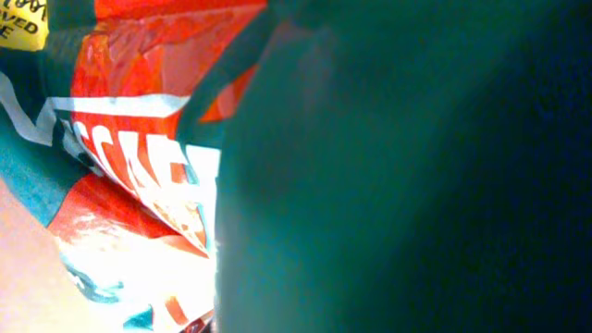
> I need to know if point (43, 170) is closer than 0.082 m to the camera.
No
